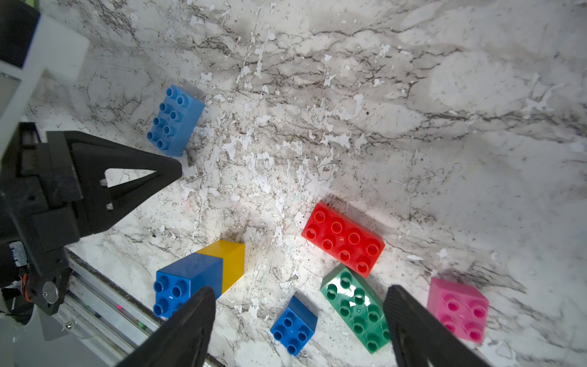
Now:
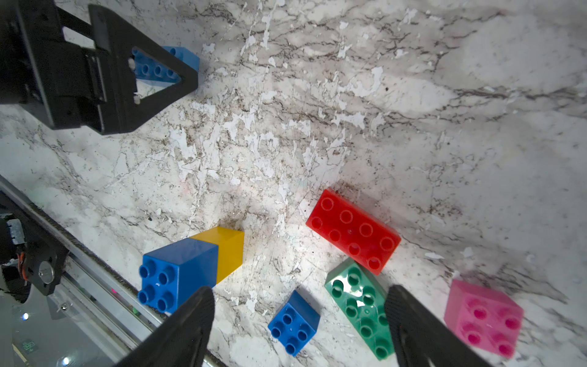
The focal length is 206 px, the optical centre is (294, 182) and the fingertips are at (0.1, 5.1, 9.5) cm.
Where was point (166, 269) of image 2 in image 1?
[179, 283]
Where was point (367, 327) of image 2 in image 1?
[359, 325]
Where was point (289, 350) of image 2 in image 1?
[291, 350]
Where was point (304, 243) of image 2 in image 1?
[300, 252]
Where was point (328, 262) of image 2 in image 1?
[323, 268]
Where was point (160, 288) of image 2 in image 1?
[173, 301]
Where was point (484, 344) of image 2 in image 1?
[458, 332]
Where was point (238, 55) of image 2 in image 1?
[234, 83]
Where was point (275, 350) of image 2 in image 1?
[277, 352]
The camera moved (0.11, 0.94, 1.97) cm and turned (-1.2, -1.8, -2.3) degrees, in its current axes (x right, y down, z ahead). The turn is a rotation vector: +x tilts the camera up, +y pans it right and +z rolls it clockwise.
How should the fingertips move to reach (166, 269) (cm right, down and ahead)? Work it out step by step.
Match in image 1: (179, 283)
Lens distortion: small
Without the rotation = (179, 283) rotated by (1.2, 1.8, 2.3) degrees = (185, 272)
Shift in x = 185 - 166 = 19 px
Pixels from centre = 185 - 294 = -109 px
Depth = (focal length × move right - pixels from centre × move ahead) / shift = (206 × 0.11 - (-109) × 1.97) / 19 = (22.66 - (-214.73)) / 19 = 237.39 / 19 = 12.5 cm
Right of the camera ≈ -7.8 cm
Down from the camera ≈ 4.9 cm
Offset = (right, down, depth) - fingertips = (-7.8, 4.9, 12.5) - (0.1, 5.1, 9.5) = (-7.9, -0.2, 3.0) cm
Would closing now pinch that exact spot? no
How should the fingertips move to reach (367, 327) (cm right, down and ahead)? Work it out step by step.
Match in image 1: (359, 325)
Lens distortion: small
Without the rotation = (359, 325) rotated by (1.2, 1.8, 2.3) degrees = (359, 323)
Shift in x = 359 - 367 = -8 px, too small to triangulate
Estimated depth ≈ 14.9 cm
Right of the camera ≈ 5.3 cm
Down from the camera ≈ 9.8 cm
Offset = (right, down, depth) - fingertips = (5.3, 9.8, 14.9) - (0.1, 5.1, 9.5) = (5.2, 4.7, 5.4) cm
Would closing now pinch that exact spot? no
